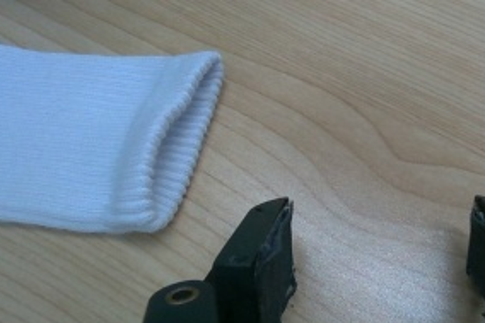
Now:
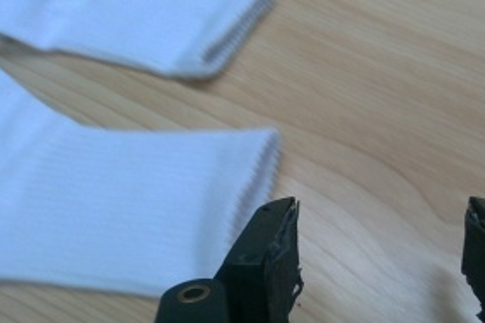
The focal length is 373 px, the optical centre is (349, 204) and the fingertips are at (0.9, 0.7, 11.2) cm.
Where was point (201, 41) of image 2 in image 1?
out of view
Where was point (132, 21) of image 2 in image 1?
out of view
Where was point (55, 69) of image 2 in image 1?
out of view
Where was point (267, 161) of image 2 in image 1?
[206, 88]
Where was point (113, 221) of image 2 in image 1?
[21, 147]
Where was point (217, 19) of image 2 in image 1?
out of view
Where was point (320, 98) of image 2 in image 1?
[272, 29]
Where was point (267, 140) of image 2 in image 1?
[207, 65]
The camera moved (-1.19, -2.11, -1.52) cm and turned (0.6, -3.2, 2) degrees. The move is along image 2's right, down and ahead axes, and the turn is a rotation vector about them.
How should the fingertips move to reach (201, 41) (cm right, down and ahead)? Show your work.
Same point in image 1: out of view, so can't triangulate
Estimated depth ≈ 18.2 cm
Right of the camera = (x − centre x) × depth / focal length = (201 − 349) × 18.2 / 373 = -7.2 cm
Down from the camera = (y − centre y) × depth / focal length = (41 − 204) × 18.2 / 373 = -8.0 cm
From the fingertips = (right, down, depth) − fingertips = (-7.2, -8.0, 18.2) − (0.9, 0.7, 11.2) = (-8.1, -8.7, 7.0) cm
If I closed now, would that point be between the fingertips? no
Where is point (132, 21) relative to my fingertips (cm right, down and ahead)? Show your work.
Same point in image 1: out of view, so can't triangulate
Estimated depth ≈ 19.0 cm
Right of the camera ≈ -11.2 cm
Down from the camera ≈ -9.5 cm
From the fingertips = (right, down, depth) − fingertips = (-11.2, -9.5, 19.0) − (0.9, 0.7, 11.2) = (-12.1, -10.2, 7.8) cm
If I closed now, would that point be between the fingertips? no
